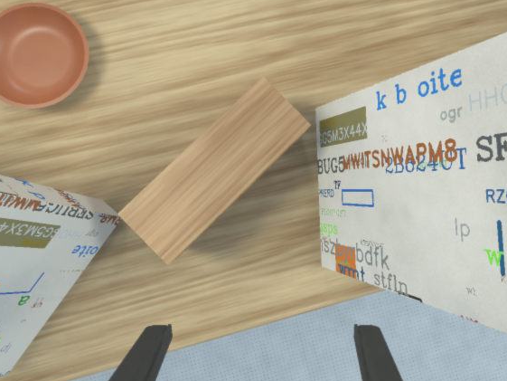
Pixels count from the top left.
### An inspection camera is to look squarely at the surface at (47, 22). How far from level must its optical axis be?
55°.

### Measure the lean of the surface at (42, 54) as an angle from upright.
90°.

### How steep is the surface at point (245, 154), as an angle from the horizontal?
0°.

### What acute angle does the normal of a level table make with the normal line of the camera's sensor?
1°.

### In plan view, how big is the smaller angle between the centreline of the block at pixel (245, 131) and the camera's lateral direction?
45°.

